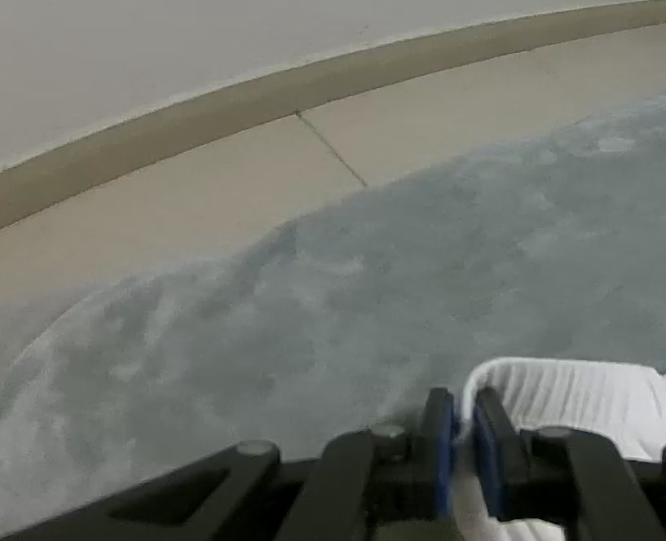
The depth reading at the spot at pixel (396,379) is 19.6 centimeters.
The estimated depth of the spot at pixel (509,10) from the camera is 116.3 centimeters.
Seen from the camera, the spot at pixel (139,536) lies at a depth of 6.9 centimeters.
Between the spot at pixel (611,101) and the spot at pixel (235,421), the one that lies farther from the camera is the spot at pixel (611,101).
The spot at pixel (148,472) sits 16.1 centimeters from the camera.
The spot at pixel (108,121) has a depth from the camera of 83.9 centimeters.
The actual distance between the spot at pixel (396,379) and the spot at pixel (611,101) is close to 123.9 centimeters.
